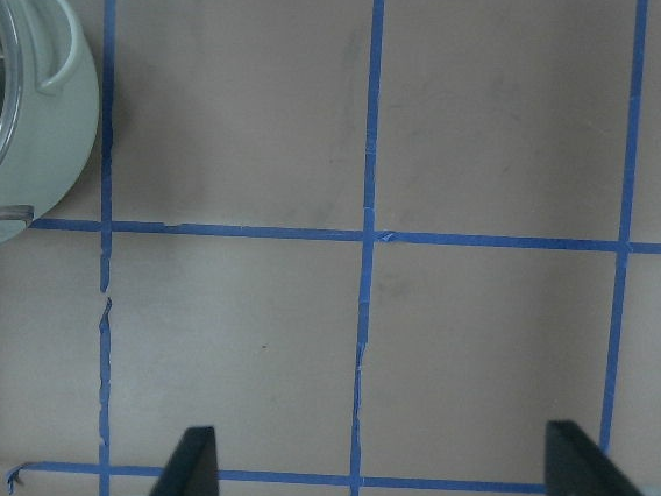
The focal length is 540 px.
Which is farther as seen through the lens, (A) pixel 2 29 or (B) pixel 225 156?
(B) pixel 225 156

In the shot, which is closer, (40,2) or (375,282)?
(40,2)

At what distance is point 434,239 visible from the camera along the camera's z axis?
502mm

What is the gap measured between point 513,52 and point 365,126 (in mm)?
147

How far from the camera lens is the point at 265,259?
19.96 inches

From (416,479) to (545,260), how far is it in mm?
244

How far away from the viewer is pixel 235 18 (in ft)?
1.593

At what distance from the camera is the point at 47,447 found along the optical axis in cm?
52.8

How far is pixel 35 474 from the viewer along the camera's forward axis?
20.91 inches

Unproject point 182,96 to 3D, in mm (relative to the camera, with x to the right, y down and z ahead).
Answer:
(-136, -139, 494)

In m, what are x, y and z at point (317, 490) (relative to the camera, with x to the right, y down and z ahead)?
(-0.013, 0.236, 0.528)

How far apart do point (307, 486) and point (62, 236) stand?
13.14 inches

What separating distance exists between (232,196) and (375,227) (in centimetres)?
13.6

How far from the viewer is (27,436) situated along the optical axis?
0.528m

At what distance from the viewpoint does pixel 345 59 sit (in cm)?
48.8

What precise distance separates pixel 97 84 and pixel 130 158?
7.1cm

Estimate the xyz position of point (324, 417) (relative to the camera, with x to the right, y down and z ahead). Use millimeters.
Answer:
(-6, 162, 520)

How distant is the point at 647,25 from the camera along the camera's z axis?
0.475m

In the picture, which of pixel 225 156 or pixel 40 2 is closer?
pixel 40 2

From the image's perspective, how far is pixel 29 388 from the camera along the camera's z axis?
523mm

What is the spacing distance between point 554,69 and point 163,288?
0.411 metres
